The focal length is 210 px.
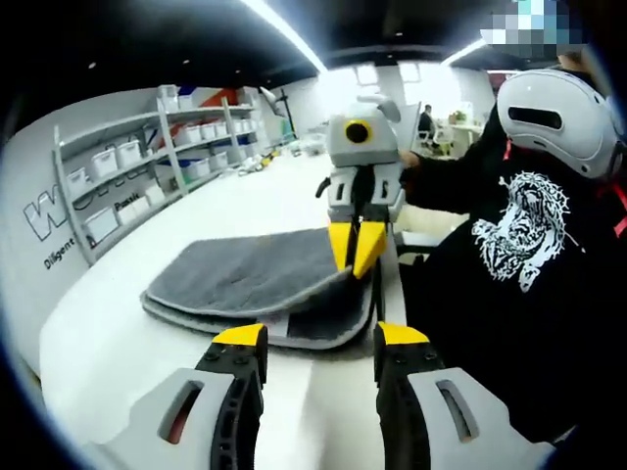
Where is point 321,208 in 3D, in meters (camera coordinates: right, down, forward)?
(0.009, -0.053, 0.419)

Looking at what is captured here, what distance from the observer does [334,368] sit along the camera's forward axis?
137mm

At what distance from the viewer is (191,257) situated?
13.14 inches

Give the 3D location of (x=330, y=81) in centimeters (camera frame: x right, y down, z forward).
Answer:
(36.3, -422.3, 461.0)

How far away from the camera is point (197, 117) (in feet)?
8.750

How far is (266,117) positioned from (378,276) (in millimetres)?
6034

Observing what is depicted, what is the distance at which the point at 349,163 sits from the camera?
235mm

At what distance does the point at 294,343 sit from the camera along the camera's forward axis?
164 millimetres

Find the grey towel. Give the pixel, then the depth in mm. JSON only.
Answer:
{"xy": [250, 279], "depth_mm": 254}

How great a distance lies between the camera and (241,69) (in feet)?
11.048

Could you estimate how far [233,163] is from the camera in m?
3.638

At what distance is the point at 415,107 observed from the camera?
834 millimetres

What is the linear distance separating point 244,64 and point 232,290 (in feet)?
16.508

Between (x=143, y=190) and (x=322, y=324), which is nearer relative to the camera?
(x=322, y=324)

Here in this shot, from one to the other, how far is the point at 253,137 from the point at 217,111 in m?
1.531

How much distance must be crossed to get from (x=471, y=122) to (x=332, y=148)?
535.4 cm

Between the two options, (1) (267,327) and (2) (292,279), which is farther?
(2) (292,279)

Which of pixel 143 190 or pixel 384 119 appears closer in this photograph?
pixel 384 119

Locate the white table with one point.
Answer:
[118, 333]
